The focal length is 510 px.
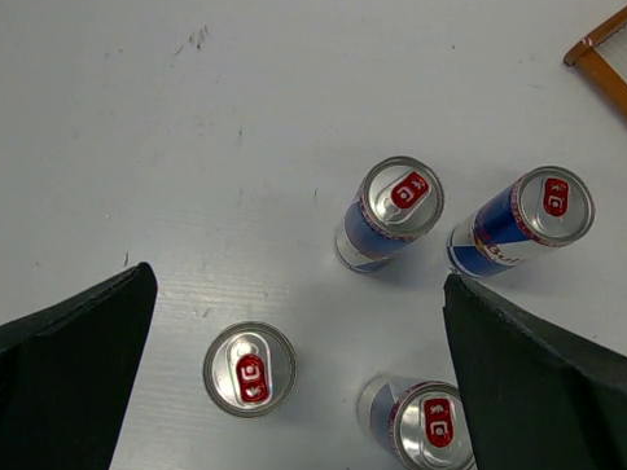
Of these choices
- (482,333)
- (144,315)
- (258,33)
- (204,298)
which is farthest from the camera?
(258,33)

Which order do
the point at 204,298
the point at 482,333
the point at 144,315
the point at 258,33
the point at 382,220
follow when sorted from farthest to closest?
the point at 258,33 → the point at 204,298 → the point at 382,220 → the point at 144,315 → the point at 482,333

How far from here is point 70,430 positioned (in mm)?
102

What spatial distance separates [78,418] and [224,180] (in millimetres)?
345

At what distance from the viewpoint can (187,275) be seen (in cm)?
41.7

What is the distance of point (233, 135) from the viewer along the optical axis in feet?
1.473

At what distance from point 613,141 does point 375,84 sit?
0.236 meters

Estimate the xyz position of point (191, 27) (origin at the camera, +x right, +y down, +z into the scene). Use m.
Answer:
(-0.115, -0.195, 0.472)

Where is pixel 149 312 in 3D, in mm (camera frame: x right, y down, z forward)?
(-48, 23, 148)

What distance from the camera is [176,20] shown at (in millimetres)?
473

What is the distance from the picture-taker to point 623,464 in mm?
63

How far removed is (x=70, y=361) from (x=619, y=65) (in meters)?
0.570

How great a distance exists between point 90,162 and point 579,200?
380 millimetres

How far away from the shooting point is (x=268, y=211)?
1.427ft

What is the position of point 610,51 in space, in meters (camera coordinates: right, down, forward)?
(0.303, -0.187, 0.504)

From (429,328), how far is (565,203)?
6.18 inches

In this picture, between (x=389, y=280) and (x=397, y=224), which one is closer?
(x=397, y=224)

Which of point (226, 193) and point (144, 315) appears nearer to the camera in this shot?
point (144, 315)

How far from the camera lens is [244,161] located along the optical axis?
0.444 metres

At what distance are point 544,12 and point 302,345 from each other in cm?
41.3

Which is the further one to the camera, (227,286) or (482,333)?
(227,286)

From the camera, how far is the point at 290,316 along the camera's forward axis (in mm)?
416

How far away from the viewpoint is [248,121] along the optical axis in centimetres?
45.4
